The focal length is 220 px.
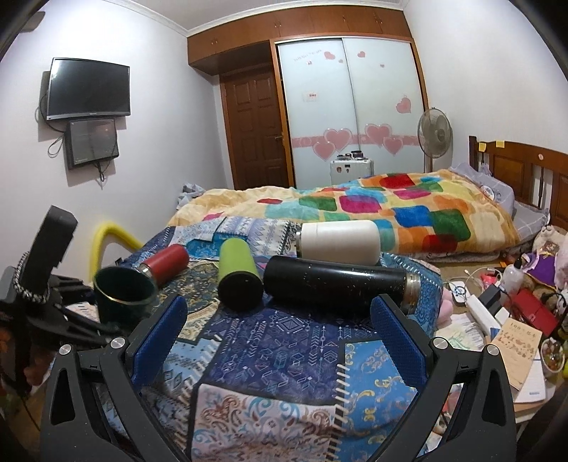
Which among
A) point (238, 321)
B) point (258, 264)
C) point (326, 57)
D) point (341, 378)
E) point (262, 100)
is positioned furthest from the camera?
point (262, 100)

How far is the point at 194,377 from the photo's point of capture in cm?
19.0

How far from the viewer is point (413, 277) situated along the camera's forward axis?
0.222m

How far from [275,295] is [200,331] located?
11.8cm

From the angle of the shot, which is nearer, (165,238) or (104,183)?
(165,238)

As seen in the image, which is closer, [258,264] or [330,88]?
[258,264]

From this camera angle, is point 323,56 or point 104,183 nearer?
point 104,183

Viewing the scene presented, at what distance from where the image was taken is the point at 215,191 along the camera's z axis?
1.068 m

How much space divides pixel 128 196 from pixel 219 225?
1119 mm

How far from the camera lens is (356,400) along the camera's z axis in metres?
0.150

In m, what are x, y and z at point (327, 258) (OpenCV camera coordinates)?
(0.080, 0.037, 0.343)

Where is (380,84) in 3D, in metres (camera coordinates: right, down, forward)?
(1.046, -1.530, 1.652)

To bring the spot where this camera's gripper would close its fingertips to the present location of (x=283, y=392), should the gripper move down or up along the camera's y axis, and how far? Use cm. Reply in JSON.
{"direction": "down", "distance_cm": 11.2}

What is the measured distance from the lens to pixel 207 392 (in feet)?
0.562

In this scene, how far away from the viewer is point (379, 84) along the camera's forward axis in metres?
1.656

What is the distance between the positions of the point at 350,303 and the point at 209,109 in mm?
3008

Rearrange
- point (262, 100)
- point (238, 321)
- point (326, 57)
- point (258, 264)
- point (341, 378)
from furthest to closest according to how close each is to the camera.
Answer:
point (262, 100) > point (326, 57) > point (258, 264) > point (238, 321) > point (341, 378)

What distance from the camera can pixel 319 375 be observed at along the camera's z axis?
188mm

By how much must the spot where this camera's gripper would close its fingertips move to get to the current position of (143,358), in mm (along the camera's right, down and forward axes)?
(-51, 9, -68)

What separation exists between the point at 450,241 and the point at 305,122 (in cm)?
187.4

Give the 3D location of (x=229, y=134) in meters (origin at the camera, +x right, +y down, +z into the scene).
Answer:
(-0.666, -1.405, 2.770)

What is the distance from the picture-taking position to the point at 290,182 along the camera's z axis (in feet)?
7.388

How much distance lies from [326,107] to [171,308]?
2.302 m

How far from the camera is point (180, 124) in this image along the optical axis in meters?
1.914

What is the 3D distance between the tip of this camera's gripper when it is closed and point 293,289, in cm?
15.6

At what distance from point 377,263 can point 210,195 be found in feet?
2.803

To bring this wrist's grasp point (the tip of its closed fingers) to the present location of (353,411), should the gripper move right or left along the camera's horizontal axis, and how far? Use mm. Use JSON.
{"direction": "right", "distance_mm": 67}
